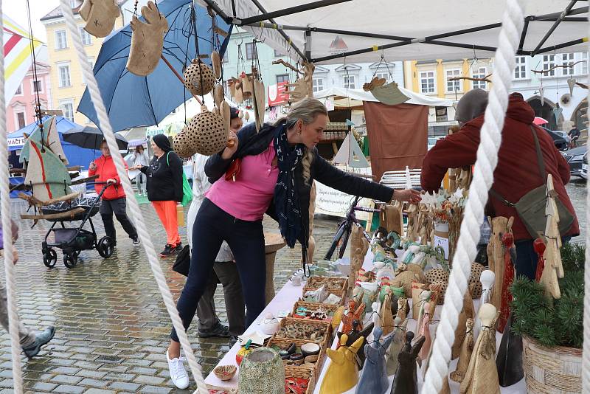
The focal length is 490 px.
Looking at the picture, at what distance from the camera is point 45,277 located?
5660 mm

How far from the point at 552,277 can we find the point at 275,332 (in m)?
1.23

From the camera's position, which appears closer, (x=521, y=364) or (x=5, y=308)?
(x=521, y=364)

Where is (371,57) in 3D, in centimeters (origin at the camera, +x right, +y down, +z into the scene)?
(75, -136, 479)

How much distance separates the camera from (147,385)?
2.88 metres

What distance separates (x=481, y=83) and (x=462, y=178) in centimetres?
2797

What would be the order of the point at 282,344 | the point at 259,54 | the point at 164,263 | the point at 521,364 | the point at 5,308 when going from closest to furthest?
the point at 521,364, the point at 282,344, the point at 5,308, the point at 164,263, the point at 259,54

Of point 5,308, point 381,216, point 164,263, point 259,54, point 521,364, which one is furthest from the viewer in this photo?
point 259,54

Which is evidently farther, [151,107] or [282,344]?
[151,107]

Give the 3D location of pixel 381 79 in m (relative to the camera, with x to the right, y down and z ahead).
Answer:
(0.93, -1.26, 5.24)

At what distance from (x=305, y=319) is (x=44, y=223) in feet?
32.3

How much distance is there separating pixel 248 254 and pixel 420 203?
1179mm

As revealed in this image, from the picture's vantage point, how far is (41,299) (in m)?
4.76

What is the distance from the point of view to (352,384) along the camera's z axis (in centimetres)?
161

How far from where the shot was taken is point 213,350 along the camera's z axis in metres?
3.30

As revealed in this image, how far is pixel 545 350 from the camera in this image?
1.28 metres

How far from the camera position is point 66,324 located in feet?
13.3

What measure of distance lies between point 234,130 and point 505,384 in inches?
78.9

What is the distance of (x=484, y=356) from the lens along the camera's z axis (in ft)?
4.31

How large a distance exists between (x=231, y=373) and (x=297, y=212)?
828mm

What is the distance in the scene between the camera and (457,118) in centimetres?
231

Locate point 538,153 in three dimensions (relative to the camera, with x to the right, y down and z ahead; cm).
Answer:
(101, -18, 203)

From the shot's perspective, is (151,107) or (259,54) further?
(259,54)
